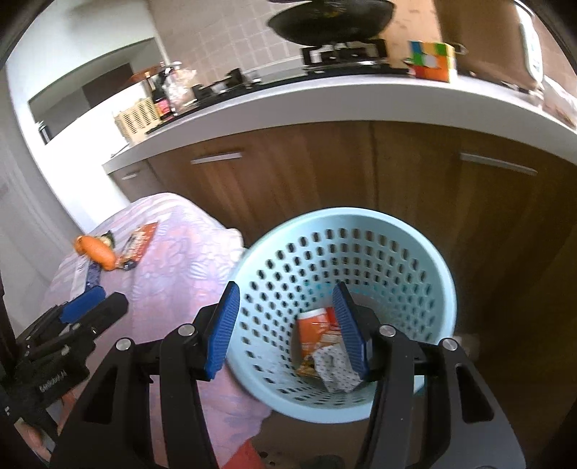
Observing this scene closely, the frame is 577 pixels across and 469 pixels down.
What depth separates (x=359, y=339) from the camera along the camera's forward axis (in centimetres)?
7.4

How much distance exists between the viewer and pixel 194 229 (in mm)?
299

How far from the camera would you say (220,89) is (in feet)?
1.383

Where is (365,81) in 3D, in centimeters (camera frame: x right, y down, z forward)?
(9.6, -18.7, 21.3)

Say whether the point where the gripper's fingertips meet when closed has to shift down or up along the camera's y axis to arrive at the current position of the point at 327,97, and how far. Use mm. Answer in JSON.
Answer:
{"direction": "up", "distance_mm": 209}

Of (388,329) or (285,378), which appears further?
(285,378)

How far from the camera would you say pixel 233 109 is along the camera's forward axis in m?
0.304

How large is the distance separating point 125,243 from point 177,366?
0.376m

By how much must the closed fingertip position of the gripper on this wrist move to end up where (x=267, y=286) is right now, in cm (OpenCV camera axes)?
(-3.1, 4.2, 20.1)

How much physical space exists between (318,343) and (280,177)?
0.989ft

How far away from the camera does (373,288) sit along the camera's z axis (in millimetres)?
378

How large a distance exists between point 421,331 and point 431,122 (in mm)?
254

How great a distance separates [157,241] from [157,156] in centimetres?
32.2

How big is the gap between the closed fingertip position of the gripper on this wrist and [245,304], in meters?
0.170

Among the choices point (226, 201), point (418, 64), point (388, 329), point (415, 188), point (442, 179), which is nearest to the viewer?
point (388, 329)

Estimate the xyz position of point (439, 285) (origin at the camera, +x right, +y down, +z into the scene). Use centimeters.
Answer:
(16.5, 5.5, 19.7)

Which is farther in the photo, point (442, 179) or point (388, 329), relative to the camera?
point (442, 179)

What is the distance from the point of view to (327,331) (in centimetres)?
34.6

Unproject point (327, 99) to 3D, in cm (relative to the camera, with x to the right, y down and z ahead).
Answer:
(5.0, -17.1, 24.1)

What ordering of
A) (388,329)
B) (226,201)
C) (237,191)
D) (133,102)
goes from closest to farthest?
(388,329) → (237,191) → (226,201) → (133,102)

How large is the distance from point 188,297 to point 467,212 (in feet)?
1.373

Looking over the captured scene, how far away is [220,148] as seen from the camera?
0.392m

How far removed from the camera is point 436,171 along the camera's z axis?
25.8 centimetres

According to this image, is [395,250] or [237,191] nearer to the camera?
[395,250]

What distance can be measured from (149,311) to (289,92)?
324mm

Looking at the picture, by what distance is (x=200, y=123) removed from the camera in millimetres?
347

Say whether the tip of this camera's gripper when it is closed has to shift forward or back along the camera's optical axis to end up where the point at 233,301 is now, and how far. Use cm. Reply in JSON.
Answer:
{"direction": "back", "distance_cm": 2.3}
